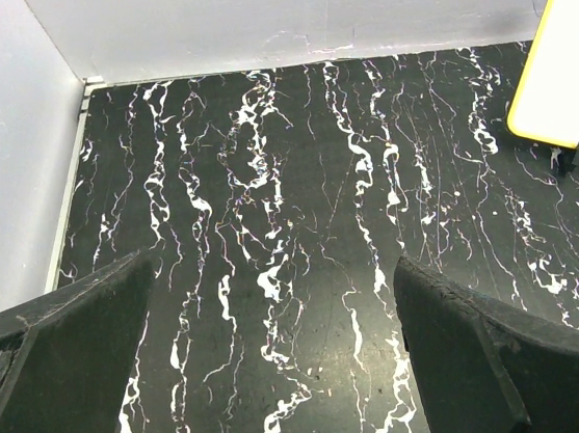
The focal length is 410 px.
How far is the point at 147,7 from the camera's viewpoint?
0.547 m

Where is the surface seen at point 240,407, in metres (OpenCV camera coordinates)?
(-0.050, 0.194, 0.414)

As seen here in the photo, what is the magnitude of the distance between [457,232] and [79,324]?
18.57 inches

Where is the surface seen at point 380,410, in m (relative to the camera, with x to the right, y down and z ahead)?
(0.091, 0.193, 0.408)

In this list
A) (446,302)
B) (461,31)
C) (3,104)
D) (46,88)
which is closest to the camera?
(446,302)

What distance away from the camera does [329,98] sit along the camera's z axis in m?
0.599

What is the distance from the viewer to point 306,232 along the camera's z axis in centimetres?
50.1

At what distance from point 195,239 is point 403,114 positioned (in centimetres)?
33.5

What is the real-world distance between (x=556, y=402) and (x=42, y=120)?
0.631 m

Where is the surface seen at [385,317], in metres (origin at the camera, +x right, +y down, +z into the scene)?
(0.104, 0.110, 0.450)

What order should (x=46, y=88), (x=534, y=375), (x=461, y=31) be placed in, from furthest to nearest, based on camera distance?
(x=461, y=31) → (x=46, y=88) → (x=534, y=375)

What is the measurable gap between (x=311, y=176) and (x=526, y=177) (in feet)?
0.896

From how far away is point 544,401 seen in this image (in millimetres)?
66

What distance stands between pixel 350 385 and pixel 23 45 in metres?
0.576

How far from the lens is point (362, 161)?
54.5 centimetres

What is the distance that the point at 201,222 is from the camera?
51.3cm

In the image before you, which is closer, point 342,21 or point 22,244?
point 22,244

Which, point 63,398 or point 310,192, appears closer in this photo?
point 63,398

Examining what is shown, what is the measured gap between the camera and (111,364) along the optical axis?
11.1 centimetres

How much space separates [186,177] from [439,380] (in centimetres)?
48.2

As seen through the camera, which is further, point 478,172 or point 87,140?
point 87,140

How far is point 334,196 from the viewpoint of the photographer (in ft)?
1.711

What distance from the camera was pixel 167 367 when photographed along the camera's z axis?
0.434 metres
